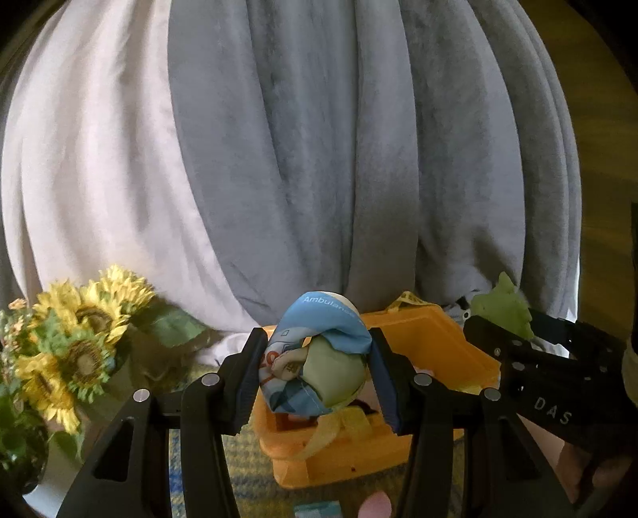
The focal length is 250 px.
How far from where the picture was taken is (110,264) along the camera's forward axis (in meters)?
0.287

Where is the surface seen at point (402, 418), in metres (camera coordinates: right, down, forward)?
(0.027, 0.046, 0.063)

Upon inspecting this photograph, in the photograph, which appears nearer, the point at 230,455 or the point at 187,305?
the point at 230,455

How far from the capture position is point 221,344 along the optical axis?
0.440 m

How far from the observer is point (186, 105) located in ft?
0.795

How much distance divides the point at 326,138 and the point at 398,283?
0.795 feet

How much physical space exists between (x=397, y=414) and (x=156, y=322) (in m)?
0.347

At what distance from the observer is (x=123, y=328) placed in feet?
0.665

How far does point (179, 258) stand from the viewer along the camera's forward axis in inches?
13.50

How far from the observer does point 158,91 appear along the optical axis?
0.807ft

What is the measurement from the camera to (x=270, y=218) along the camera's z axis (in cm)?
29.7

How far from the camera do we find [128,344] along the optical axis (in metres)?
0.254

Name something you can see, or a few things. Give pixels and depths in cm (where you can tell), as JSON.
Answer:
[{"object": "green toy", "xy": [505, 307]}, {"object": "blue printed cloth toy", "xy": [315, 359], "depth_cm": 9.9}, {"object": "orange bin", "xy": [435, 339], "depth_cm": 34.9}, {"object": "yellow-blue woven mat", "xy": [247, 490]}]

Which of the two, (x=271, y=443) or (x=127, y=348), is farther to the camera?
(x=127, y=348)

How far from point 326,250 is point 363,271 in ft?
0.207

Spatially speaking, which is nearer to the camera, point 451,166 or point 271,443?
point 271,443

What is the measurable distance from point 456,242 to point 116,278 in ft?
1.652

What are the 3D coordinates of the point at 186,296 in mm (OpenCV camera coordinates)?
(-209, 40, 355)
